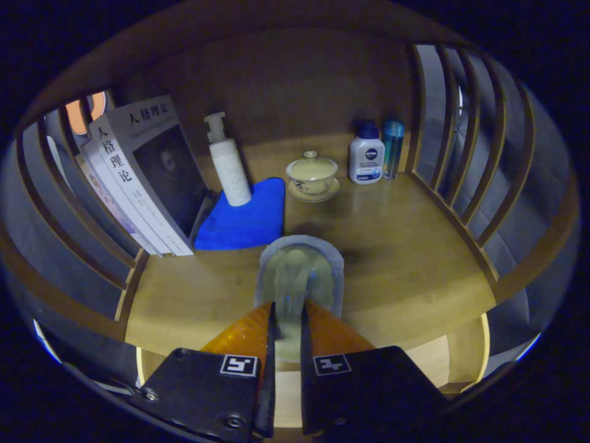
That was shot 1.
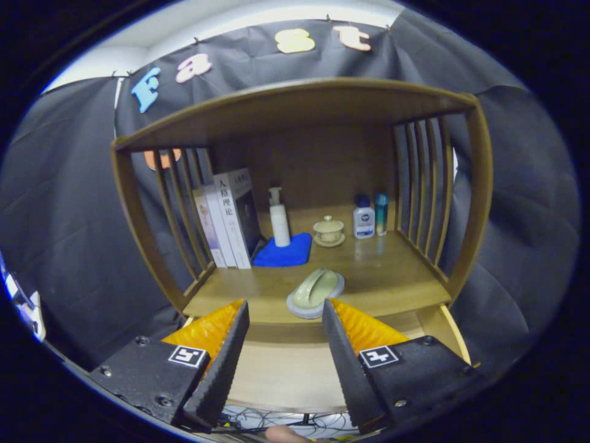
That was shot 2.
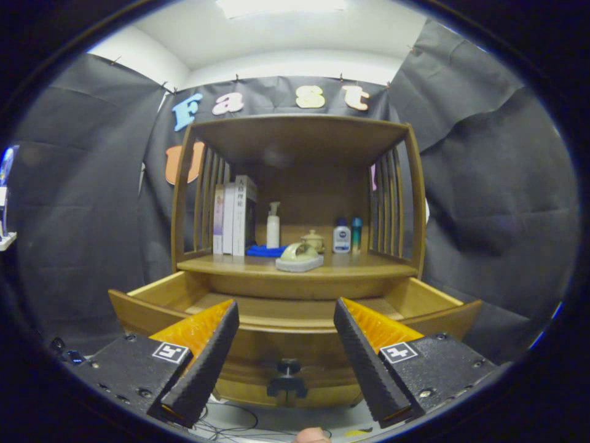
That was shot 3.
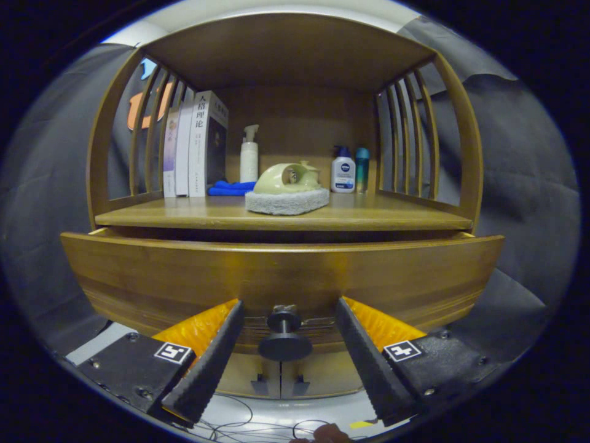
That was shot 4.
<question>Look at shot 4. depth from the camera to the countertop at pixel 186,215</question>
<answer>18.7 centimeters.</answer>
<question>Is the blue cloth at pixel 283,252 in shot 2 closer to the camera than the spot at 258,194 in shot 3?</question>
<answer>Yes.</answer>
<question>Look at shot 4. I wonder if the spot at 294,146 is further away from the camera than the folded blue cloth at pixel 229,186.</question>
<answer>Yes.</answer>
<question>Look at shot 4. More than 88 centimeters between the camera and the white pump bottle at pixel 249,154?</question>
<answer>No.</answer>
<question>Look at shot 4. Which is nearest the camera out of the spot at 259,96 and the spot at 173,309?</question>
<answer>The spot at 173,309.</answer>
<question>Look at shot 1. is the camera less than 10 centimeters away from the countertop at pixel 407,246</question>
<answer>No.</answer>
